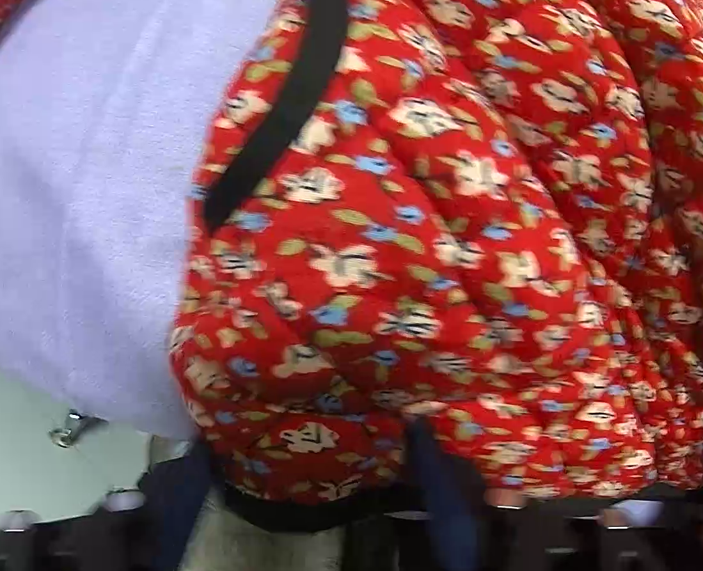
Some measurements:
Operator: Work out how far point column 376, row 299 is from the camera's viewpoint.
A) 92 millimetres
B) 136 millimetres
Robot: A) 92 millimetres
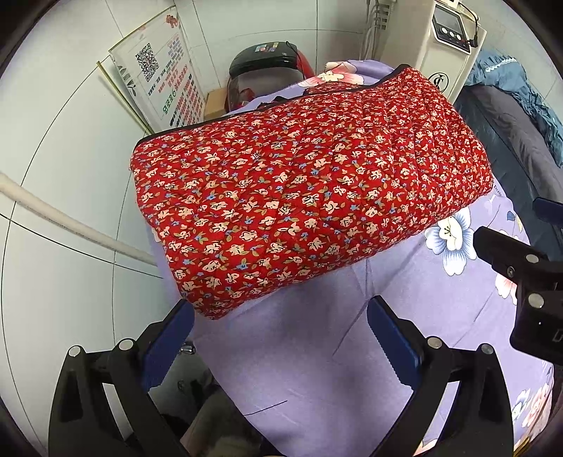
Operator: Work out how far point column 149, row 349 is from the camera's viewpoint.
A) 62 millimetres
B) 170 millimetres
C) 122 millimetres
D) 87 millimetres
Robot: A) 62 millimetres
